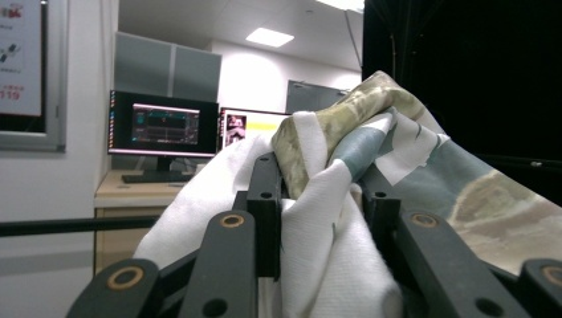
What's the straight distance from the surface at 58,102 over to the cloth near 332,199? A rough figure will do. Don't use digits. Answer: One hundred thirty-nine centimetres.
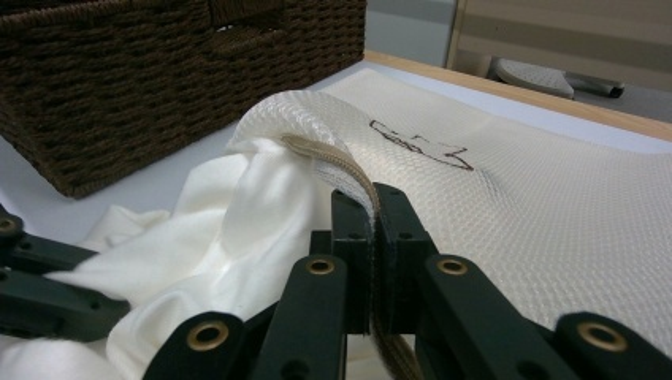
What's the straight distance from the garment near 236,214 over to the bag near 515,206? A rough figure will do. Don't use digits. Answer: Nineteen centimetres.
